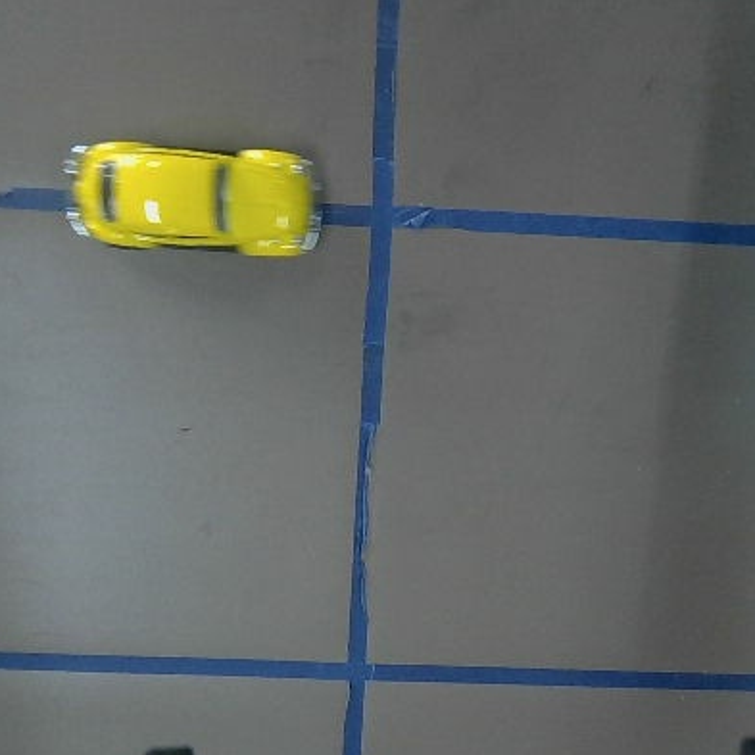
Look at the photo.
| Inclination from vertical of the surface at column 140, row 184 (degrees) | 75 |
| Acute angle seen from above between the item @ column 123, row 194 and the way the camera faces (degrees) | 83 |
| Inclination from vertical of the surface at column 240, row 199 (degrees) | 75 |
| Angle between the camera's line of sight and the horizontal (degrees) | 81 |
